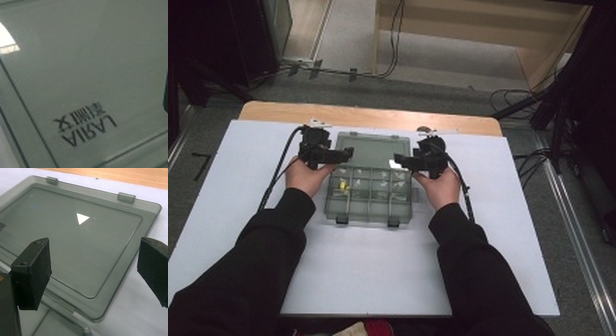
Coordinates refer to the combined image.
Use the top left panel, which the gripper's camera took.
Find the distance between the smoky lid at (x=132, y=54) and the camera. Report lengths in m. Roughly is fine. The smoky lid at (x=132, y=54) sits about 0.19 m away.
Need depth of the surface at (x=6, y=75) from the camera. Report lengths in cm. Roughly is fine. That's 16 cm.
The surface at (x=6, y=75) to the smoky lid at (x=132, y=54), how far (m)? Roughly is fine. Looks like 0.08 m.
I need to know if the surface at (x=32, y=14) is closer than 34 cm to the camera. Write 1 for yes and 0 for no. 1
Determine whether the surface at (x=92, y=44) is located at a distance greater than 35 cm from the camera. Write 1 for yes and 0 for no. 0
